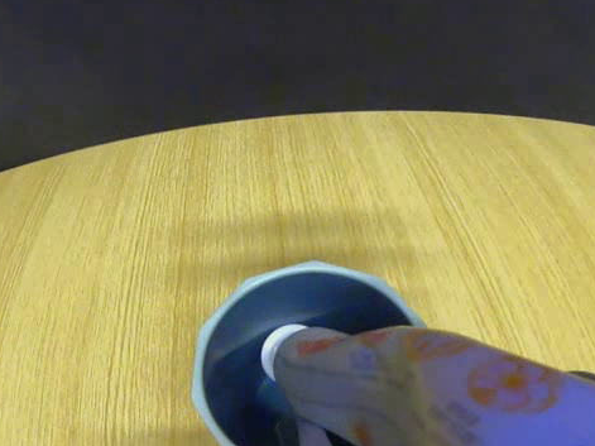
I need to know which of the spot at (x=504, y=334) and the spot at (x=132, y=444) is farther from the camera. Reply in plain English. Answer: In terms of distance to the camera, between the spot at (x=504, y=334) and the spot at (x=132, y=444) the larger belongs to the spot at (x=504, y=334).
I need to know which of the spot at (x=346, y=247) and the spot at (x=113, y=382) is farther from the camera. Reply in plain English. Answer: In terms of distance to the camera, between the spot at (x=346, y=247) and the spot at (x=113, y=382) the larger belongs to the spot at (x=346, y=247).
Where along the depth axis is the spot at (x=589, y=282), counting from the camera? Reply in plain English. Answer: The z-distance from the camera to the spot at (x=589, y=282) is 30.1 centimeters.
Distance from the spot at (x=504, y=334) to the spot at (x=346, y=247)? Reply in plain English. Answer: The distance from the spot at (x=346, y=247) to the spot at (x=504, y=334) is 15.1 centimeters.
